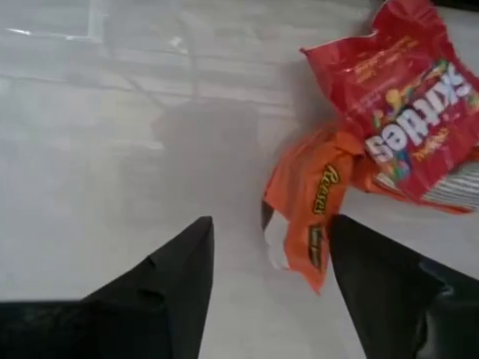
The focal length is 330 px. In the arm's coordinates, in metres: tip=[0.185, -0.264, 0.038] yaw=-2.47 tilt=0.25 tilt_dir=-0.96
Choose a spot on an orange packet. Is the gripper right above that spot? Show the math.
Orange packet: pixel (310, 203)
Going straight down, the gripper lands at: (270, 218)
Gap right in the image ≈ 0.012 m
Gap up in the image ≈ 0.009 m
Image right, in the arm's axes = (cos(yaw), sin(yaw)) = (cos(-2.47), sin(-2.47)) = (-0.783, -0.622)
Image up, in the arm's axes = (-sin(yaw), cos(yaw)) = (0.622, -0.783)
Move = gap right × image right + gap up × image up = 0.012 × (-0.783, -0.622) + 0.009 × (0.622, -0.783) = (-0.004, -0.015) m
Goal = tip + move = (0.185, -0.264) + (-0.004, -0.015) = (0.181, -0.279) m
Length of the move = √((-0.004)² + (-0.015)²) = 0.016 m
Lined up (within 0.02 m)? 0.016 < 0.02, so yes
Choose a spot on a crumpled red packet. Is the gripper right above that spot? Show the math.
Crumpled red packet: pixel (410, 108)
Going straight down, the gripper lands at: (270, 218)
Gap right in the image ≈ 0.053 m
Gap up in the image ≈ 0.045 m
Image right, in the arm's axes = (cos(yaw), sin(yaw)) = (cos(-2.47), sin(-2.47)) = (-0.783, -0.622)
Image up, in the arm's axes = (-sin(yaw), cos(yaw)) = (0.622, -0.783)
Move = gap right × image right + gap up × image up = 0.053 × (-0.783, -0.622) + 0.045 × (0.622, -0.783) = (-0.014, -0.068) m
Goal = tip + move = (0.185, -0.264) + (-0.014, -0.068) = (0.171, -0.332) m
Length of the move = √((-0.014)² + (-0.068)²) = 0.069 m
Lined up (within 0.02 m)? 0.069 ≥ 0.02, so no
